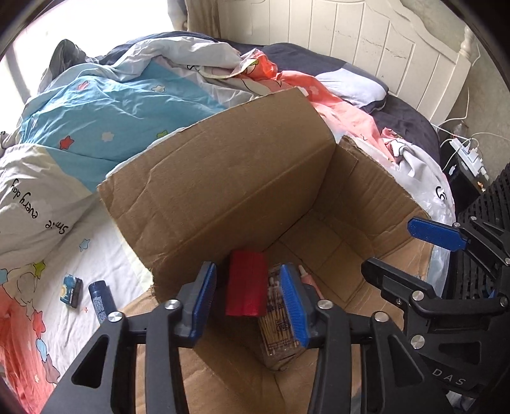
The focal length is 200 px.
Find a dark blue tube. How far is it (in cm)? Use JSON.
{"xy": [101, 298], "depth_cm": 24.1}
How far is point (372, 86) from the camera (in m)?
0.510
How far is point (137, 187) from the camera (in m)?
0.129
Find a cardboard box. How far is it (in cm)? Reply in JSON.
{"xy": [259, 175], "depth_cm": 16.4}
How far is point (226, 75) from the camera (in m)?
0.392
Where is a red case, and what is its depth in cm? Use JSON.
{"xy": [247, 289], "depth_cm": 18.5}
